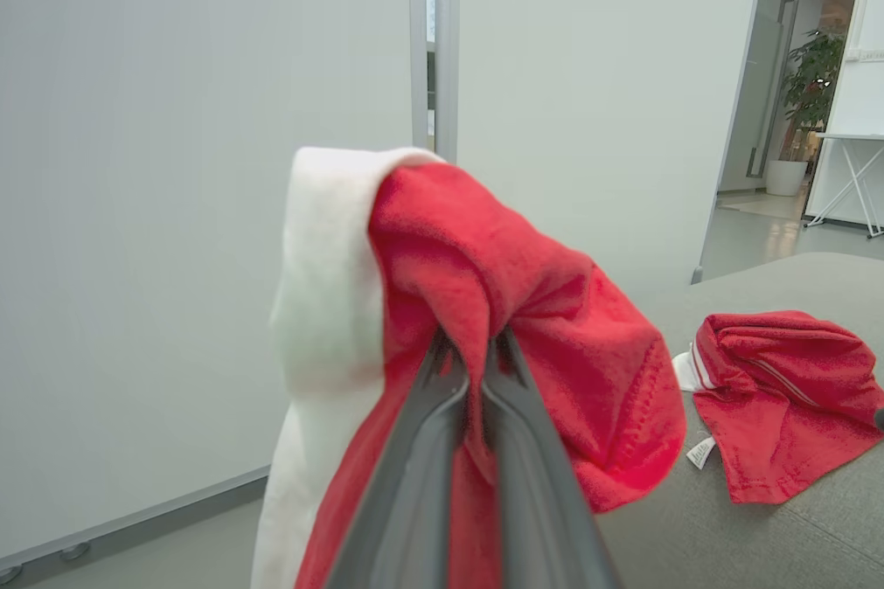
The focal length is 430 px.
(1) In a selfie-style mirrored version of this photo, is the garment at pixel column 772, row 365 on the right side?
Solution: no
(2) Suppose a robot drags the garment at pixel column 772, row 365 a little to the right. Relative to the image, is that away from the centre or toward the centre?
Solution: away from the centre
